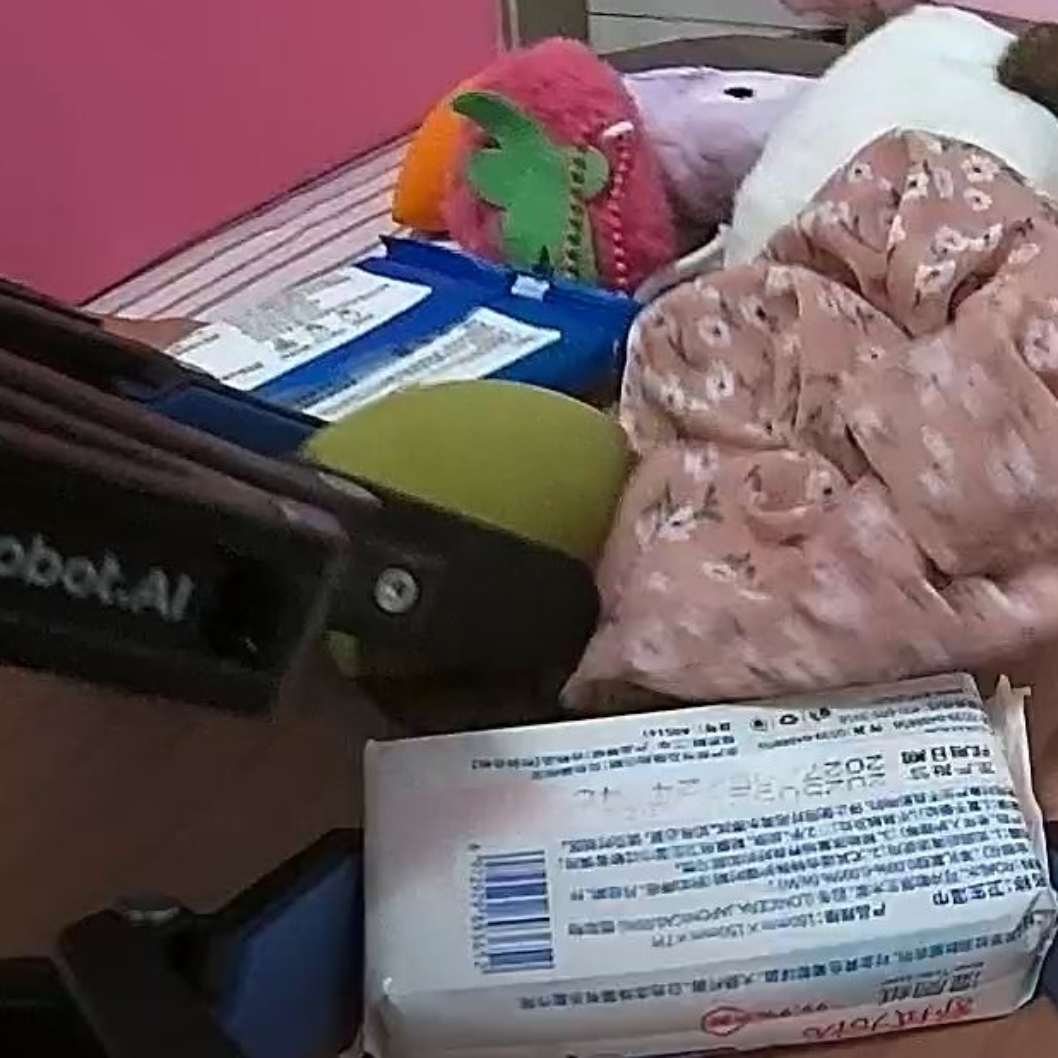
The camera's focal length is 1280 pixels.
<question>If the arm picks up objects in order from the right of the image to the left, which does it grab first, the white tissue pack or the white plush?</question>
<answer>the white plush</answer>
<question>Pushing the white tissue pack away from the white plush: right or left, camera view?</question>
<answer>left</answer>
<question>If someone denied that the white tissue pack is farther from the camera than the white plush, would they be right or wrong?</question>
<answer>right</answer>
